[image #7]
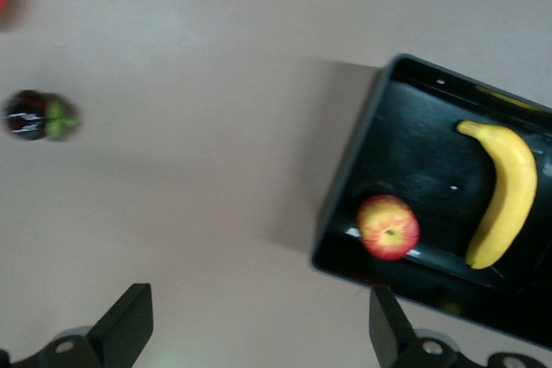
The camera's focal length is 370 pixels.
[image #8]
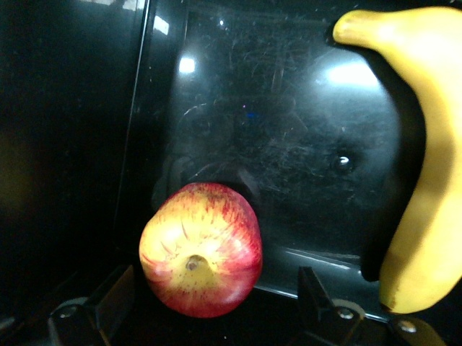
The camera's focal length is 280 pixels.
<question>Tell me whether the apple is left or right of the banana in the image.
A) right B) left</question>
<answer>B</answer>
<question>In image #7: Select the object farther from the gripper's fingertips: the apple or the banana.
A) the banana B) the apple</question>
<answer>A</answer>
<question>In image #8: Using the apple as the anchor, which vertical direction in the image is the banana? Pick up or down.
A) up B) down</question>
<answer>A</answer>
